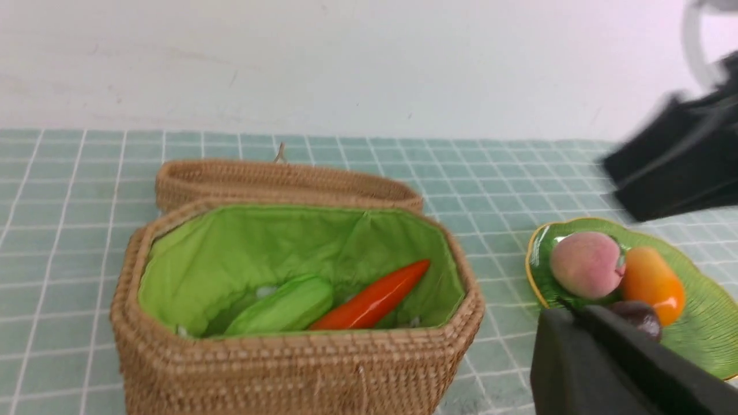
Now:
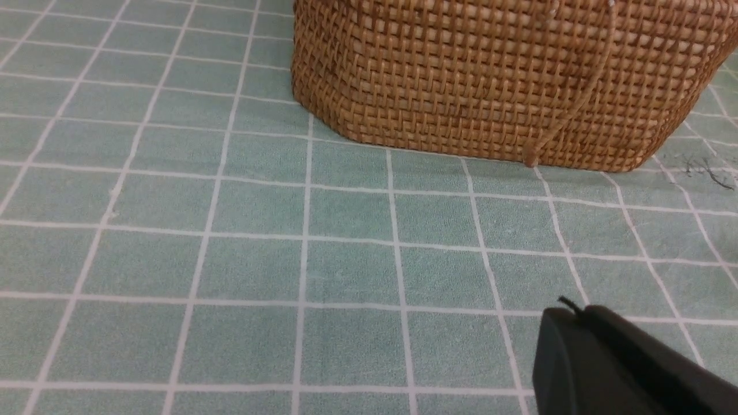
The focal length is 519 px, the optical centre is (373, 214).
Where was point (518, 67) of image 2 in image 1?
[304, 408]
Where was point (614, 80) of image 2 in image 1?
[381, 400]
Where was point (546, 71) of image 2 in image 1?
[327, 406]
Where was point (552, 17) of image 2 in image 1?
[321, 381]
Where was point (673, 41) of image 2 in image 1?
[414, 375]
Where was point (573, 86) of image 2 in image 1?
[350, 408]
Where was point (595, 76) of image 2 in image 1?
[364, 401]
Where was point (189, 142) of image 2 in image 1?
out of view
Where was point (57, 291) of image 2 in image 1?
out of view
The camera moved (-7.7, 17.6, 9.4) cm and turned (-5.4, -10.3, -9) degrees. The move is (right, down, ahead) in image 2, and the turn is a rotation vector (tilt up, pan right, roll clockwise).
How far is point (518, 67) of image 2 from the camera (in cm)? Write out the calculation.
In image 1: (304, 408)
Lens distortion: small
Without the rotation = (304, 408) rotated by (5.4, 10.3, 9) degrees = (374, 347)
Disparity in y = 347 − 67 = 280 px
Pixels from centre = 347 − 214 = 133 px
Depth = (focal length × move down − pixels from centre × move ahead) / disparity = (519 × 17.6 − 133 × 9.4) / 280 = (9134.4 − 1250.2) / 280 = 7884.2 / 280 = 28.2 cm
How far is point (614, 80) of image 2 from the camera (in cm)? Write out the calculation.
In image 1: (381, 400)
Lens distortion: small
Without the rotation = (381, 400) rotated by (5.4, 10.3, 9) degrees = (448, 355)
Disparity in y = 355 − 80 = 275 px
Pixels from centre = 355 − 214 = 141 px
Depth = (focal length × move down − pixels from centre × move ahead) / disparity = (519 × 17.6 − 141 × 9.4) / 275 = (9134.4 − 1325.4) / 275 = 7809 / 275 = 28.4 cm
